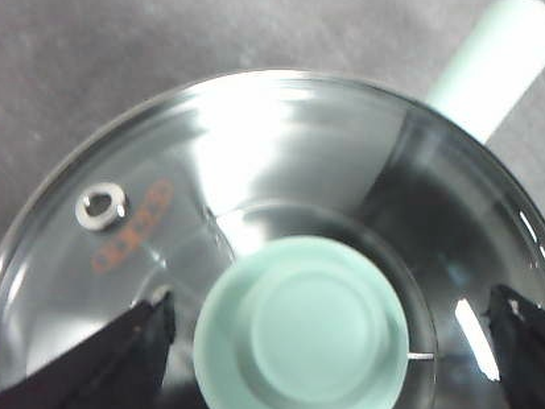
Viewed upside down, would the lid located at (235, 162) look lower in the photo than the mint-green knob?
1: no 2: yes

2

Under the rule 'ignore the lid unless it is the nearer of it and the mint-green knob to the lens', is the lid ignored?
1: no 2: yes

2

